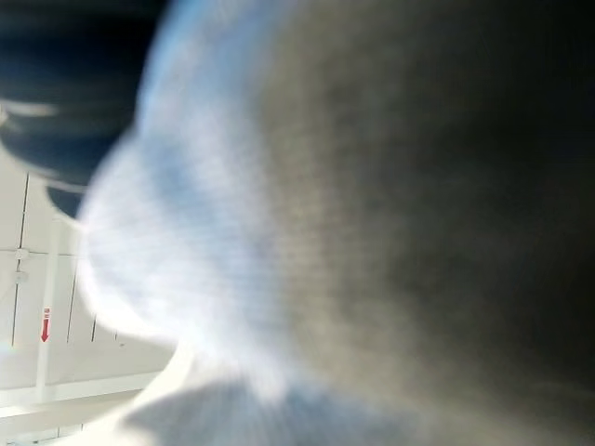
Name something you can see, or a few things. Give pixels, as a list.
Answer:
- cloth (371, 232)

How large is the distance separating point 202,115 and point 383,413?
0.189 feet

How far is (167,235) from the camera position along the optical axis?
61 mm

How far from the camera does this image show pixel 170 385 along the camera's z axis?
0.241ft

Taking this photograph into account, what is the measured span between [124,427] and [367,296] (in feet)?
0.216

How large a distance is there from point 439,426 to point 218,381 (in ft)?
0.133

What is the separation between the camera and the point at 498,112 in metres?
0.034

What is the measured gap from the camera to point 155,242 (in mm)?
63

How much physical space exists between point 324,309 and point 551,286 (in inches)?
1.10

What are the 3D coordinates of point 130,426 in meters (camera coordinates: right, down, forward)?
(-0.035, 0.043, 0.067)

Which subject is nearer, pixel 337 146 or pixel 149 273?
pixel 337 146

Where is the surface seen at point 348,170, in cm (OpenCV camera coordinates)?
(0.9, -1.0, 4.3)

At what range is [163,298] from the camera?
0.212 ft

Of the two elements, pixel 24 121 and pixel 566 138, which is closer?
pixel 566 138

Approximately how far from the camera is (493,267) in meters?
0.036

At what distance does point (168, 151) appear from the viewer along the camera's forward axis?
0.185 ft

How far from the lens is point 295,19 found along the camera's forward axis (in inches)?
1.69
